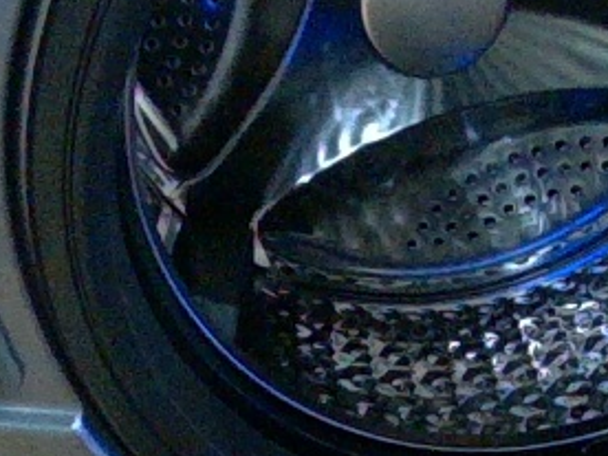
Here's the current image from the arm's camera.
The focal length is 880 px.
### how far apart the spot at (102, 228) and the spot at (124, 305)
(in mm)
35

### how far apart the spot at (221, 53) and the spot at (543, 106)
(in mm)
275

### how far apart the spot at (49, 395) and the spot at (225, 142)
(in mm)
470

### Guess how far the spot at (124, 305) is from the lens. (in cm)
33.3

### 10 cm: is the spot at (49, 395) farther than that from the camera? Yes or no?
Yes

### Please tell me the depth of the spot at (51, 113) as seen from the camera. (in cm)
28.4

